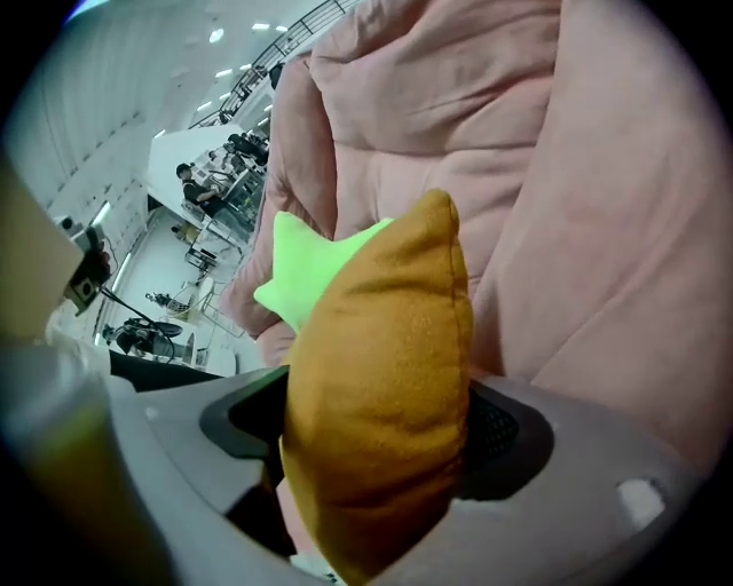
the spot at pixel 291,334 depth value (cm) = 45
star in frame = Y
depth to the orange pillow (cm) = 5
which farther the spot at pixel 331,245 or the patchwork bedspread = patchwork bedspread not visible
